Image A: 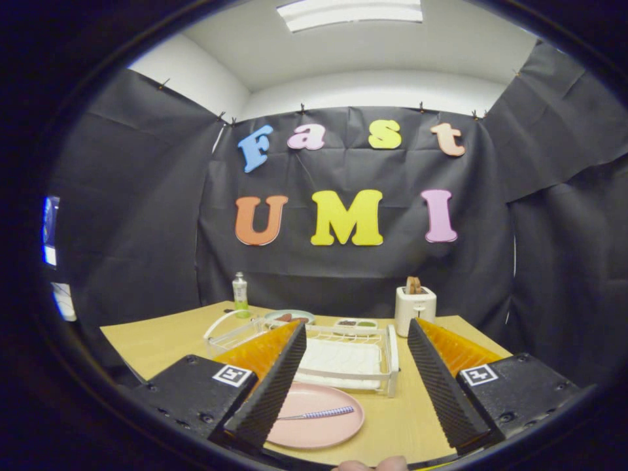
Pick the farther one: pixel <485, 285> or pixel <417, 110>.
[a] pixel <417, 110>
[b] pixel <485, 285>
[a] pixel <417, 110>
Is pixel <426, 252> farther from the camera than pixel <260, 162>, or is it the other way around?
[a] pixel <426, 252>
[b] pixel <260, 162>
[b] pixel <260, 162>
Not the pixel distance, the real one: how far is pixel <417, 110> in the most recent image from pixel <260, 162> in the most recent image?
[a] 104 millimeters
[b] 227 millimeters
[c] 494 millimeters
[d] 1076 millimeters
[d] 1076 millimeters
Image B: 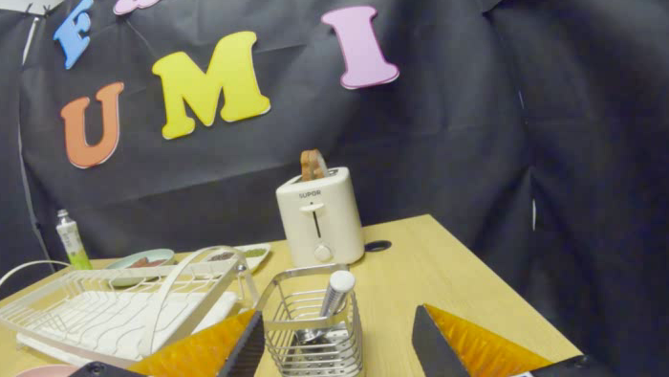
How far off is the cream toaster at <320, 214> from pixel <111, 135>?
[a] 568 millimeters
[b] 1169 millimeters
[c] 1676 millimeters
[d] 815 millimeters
[d] 815 millimeters
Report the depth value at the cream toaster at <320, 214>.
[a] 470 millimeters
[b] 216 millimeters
[a] 470 millimeters
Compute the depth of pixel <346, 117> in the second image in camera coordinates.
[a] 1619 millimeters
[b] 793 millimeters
[b] 793 millimeters
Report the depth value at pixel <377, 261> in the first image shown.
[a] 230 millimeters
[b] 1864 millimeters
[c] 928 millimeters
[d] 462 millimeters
[c] 928 millimeters
